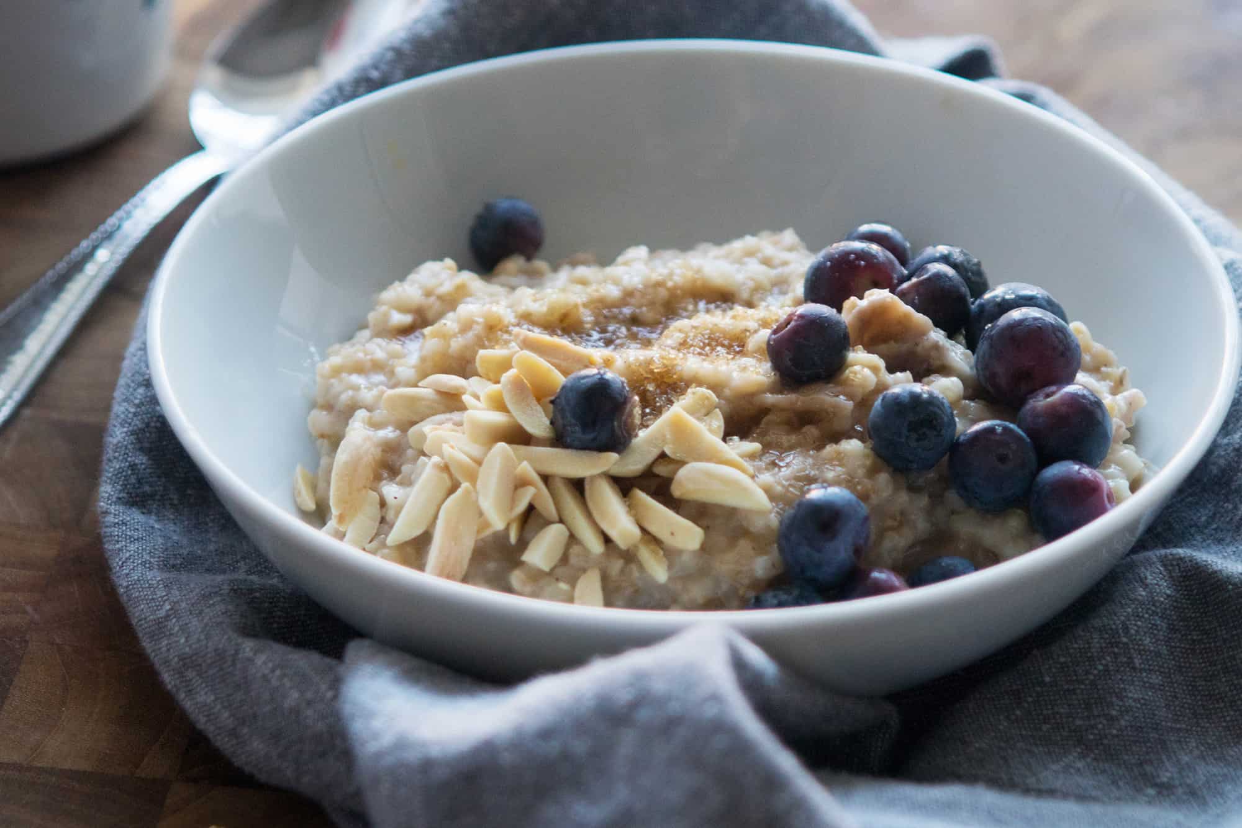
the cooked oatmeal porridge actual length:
12.9 centimetres
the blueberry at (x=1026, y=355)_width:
1.7 centimetres
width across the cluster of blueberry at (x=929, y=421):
5.2 centimetres
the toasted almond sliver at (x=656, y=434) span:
2.0 centimetres
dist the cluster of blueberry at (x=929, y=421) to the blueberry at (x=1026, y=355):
2.2 centimetres
